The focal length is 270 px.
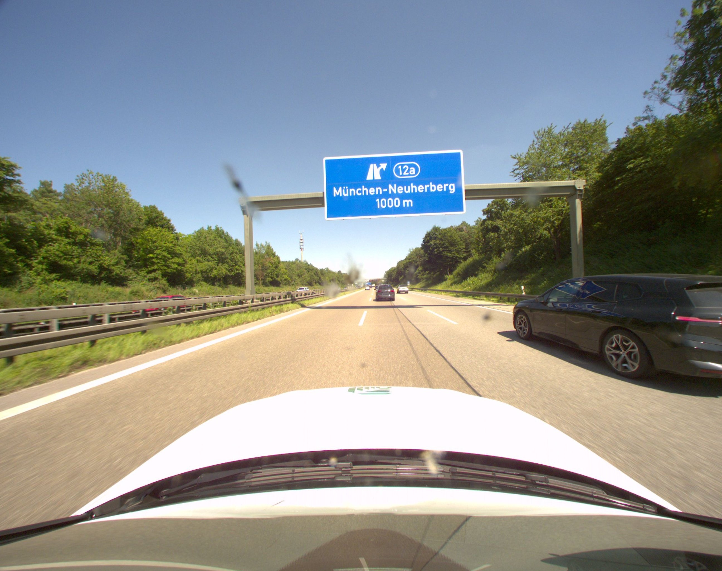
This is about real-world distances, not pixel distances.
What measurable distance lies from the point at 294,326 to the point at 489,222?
131 ft

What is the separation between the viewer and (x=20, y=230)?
25316 millimetres

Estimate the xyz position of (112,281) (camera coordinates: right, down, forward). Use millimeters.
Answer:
(-31767, -331, 33874)

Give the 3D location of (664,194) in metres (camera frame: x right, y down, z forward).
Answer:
(20.15, -5.96, 18.24)

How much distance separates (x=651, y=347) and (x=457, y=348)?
10.7 feet

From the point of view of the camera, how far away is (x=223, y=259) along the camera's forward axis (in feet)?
189

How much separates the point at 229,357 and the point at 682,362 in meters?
7.64

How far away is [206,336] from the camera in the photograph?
8558 mm

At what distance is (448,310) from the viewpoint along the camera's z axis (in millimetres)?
16106

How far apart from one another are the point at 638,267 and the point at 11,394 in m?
25.6

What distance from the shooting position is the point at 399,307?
61.1 ft

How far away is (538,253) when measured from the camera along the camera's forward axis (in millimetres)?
29045

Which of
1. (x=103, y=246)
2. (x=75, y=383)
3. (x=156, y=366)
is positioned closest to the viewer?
(x=75, y=383)

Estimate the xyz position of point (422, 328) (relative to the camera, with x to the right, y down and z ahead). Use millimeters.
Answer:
(1950, 1543, 9396)

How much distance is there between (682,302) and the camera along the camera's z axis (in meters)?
3.70

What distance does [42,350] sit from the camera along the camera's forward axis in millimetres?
4874

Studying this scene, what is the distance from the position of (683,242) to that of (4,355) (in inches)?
1141

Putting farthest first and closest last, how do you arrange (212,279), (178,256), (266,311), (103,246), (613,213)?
(212,279)
(178,256)
(103,246)
(613,213)
(266,311)

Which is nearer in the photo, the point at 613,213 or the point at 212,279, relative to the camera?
the point at 613,213

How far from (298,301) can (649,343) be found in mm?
20269

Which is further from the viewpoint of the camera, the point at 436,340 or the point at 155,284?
the point at 155,284

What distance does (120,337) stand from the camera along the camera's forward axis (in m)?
7.54

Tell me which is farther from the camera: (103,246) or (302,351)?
(103,246)
